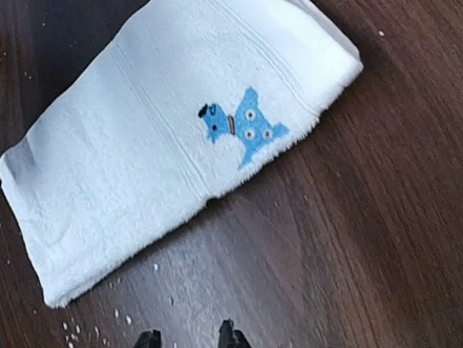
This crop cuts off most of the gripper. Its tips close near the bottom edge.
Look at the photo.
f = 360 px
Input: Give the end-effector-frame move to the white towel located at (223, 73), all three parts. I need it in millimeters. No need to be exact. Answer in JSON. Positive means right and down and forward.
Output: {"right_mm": 19, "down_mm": -51, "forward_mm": 133}
